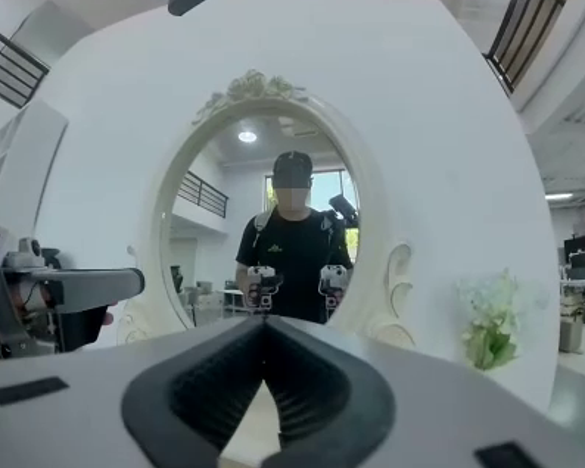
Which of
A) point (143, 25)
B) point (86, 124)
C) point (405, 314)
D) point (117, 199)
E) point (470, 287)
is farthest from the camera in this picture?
point (143, 25)

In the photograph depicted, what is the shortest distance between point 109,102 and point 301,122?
942 mm

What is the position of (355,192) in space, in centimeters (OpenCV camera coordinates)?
(11.8, -7.6, 40.4)

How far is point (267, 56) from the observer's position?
52.7cm

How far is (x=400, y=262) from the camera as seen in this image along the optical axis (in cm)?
35.4

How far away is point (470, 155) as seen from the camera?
1.254 feet

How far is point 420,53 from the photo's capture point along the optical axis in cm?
44.8

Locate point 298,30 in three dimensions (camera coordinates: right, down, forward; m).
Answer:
(0.033, -0.630, 0.532)

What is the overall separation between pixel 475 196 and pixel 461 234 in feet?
0.281

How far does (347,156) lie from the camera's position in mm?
402

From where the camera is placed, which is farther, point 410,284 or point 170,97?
point 170,97

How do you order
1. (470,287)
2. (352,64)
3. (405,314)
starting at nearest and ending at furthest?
(470,287)
(405,314)
(352,64)

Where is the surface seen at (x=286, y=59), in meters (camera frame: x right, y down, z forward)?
(-0.007, -0.480, 0.509)

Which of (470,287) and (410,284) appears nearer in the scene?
(470,287)

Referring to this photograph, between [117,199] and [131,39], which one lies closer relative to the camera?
[117,199]

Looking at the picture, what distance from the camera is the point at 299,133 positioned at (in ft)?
1.597

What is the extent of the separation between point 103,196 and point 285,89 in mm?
661

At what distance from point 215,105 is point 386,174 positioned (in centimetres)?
43.9

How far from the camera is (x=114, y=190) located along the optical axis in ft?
1.876

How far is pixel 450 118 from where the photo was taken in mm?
403

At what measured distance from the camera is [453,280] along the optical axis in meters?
0.343

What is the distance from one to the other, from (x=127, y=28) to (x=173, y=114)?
1.440 m

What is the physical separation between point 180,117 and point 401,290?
698 millimetres
